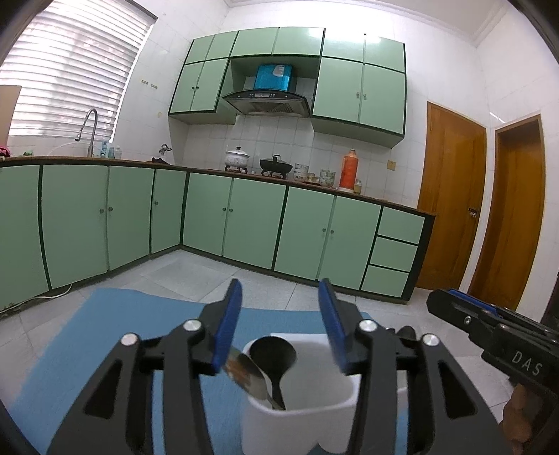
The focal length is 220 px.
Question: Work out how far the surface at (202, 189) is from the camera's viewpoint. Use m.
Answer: I'd estimate 1.841 m.

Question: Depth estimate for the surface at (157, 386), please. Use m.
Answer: 0.173 m, roughly.

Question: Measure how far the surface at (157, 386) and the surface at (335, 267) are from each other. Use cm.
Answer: roughly 158.8 cm

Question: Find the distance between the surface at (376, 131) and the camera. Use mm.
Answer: It's roughly 1564 mm from the lens.

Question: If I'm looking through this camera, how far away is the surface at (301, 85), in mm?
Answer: Its depth is about 2016 mm.

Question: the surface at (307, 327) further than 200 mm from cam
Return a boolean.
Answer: true

